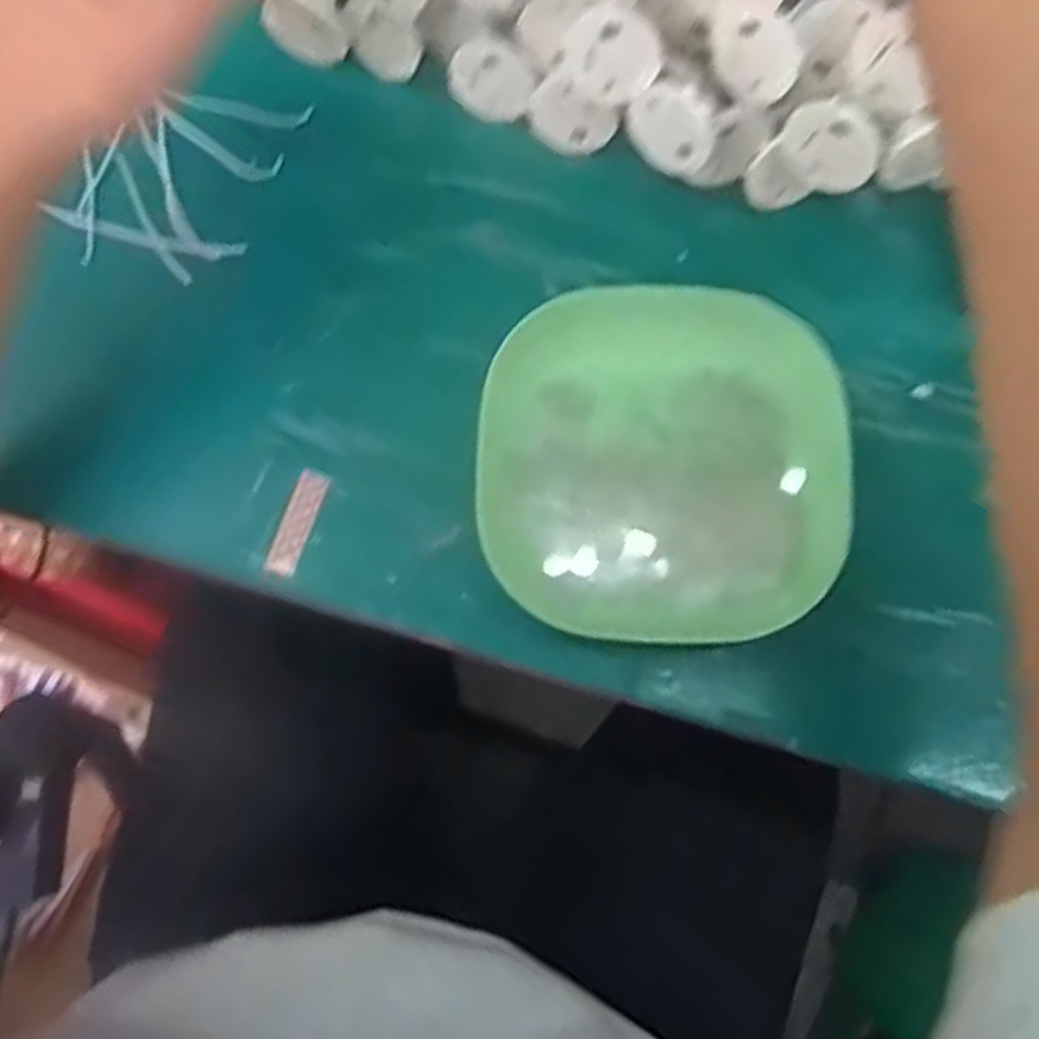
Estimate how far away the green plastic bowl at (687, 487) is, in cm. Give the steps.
Edges: (474, 464), (853, 464)
Real span ≈ 15.3 cm
Span in pixels = 853 - 474 = 379 px
Focal length ≈ 930 px
Depth = focal length * real span / span in pixels = 930 * 15.3 / 379 = 37.5 cm
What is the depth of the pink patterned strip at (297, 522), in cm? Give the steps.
Edges: (317, 472), (275, 575)
Real span ≈ 4.6 cm
Span in pixels = sqrt((317 - 275)^2 + (575 - 472)^2) = 111 px
Depth = focal length * real span / span in pixels = 930 * 4.6 / 111 = 38.5 cm
